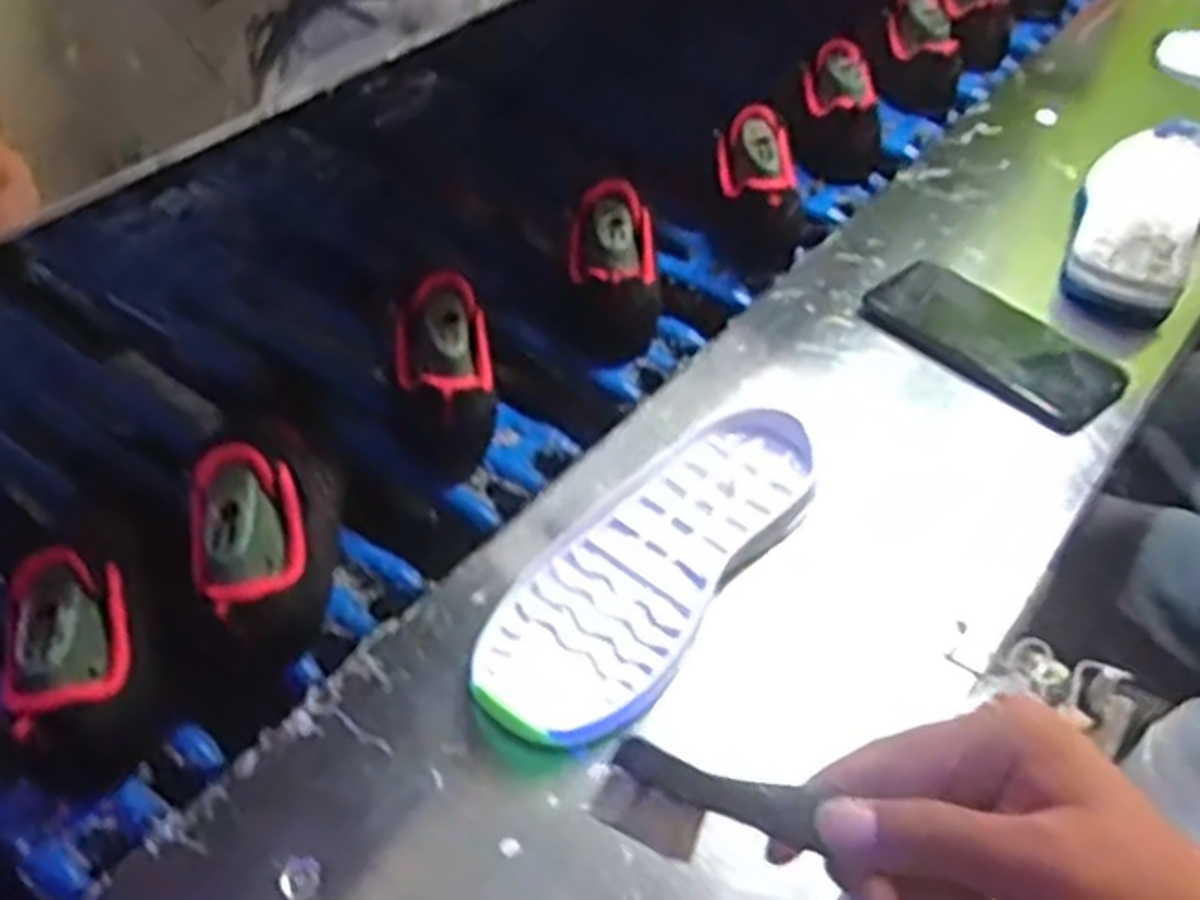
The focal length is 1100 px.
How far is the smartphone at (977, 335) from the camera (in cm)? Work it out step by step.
Edges: (884, 280), (1108, 408)
Real size parallel to the image plane ≈ 16.1 cm
Size in pixels = sqrt((1108 - 884)^2 + (408 - 280)^2) = 258 px
Distance = focal length * real size / size in pixels = 1100 * 16.1 / 258 = 68.6 cm
